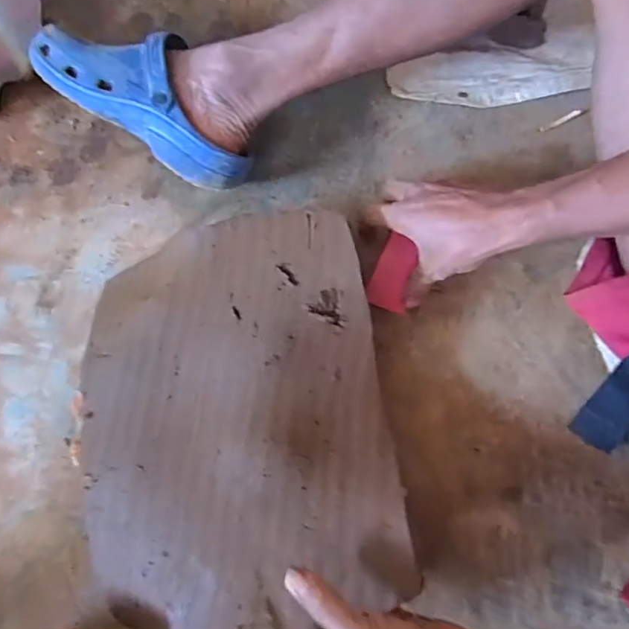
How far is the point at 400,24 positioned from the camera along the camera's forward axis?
45.3cm

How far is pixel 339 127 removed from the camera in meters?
0.586

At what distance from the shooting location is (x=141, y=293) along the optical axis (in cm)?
47.1

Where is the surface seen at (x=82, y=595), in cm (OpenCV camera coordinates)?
(-19.5, 23.3, 44.4)

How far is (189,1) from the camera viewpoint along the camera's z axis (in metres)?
0.625

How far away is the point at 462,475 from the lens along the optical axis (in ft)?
1.636

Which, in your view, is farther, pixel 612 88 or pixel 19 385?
pixel 19 385

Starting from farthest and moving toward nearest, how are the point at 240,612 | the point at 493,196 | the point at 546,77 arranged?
1. the point at 546,77
2. the point at 493,196
3. the point at 240,612

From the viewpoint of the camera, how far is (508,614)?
47.2 centimetres

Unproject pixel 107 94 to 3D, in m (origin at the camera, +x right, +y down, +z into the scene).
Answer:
(-0.207, -0.220, 0.485)

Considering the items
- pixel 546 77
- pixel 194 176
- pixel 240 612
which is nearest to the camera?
pixel 240 612

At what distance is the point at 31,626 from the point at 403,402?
1.211ft

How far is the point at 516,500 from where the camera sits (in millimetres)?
494

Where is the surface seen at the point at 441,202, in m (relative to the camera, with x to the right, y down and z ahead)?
(0.109, -0.100, 0.460)

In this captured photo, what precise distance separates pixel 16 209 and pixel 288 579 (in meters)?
0.464

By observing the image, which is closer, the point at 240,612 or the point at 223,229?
the point at 240,612

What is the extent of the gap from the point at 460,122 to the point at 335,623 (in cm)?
50.3

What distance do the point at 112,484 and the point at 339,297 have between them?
244 mm

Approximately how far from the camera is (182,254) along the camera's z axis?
476 mm

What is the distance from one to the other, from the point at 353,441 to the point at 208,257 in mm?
203

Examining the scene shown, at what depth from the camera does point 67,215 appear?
54.8 cm

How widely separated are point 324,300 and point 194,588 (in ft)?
0.802

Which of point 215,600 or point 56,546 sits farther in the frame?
point 56,546
